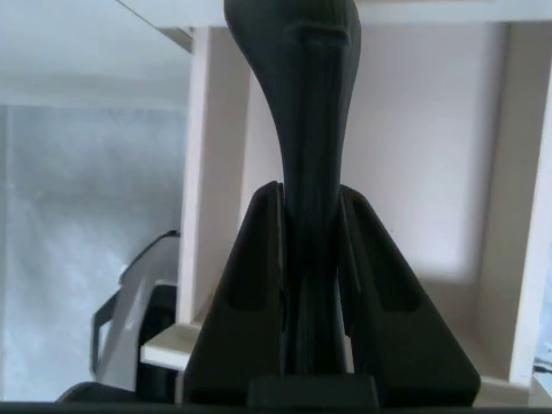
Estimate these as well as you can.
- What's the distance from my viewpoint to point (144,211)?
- approximately 41.6 in
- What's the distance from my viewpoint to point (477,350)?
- approximately 16.6 in
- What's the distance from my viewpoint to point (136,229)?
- approximately 42.1 in
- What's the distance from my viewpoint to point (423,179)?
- approximately 19.2 in
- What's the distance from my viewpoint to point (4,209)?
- approximately 44.8 in
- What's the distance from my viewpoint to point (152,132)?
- approximately 40.5 in
